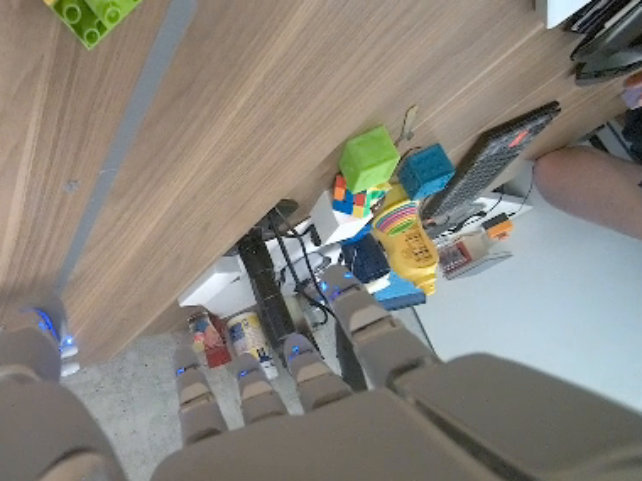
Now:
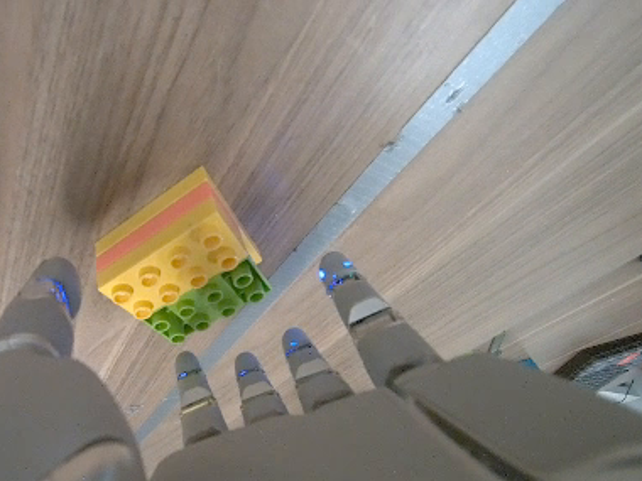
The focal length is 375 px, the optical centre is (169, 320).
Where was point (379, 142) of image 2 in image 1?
out of view
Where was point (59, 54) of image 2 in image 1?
out of view
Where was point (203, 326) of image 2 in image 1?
[113, 17]
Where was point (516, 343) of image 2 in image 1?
[425, 123]
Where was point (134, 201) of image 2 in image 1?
out of view
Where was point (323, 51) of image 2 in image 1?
out of view
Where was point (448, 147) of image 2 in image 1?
out of view
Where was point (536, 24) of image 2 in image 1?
out of view
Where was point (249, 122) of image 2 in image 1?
out of view
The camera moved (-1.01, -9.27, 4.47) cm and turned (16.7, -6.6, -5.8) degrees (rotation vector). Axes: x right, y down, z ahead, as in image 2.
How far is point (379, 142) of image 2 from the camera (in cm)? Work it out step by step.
In image 1: out of view, so can't triangulate
Depth by eye ≈ 16.9 cm
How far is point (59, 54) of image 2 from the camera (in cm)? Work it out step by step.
In image 1: out of view, so can't triangulate
Depth by eye ≈ 12.4 cm
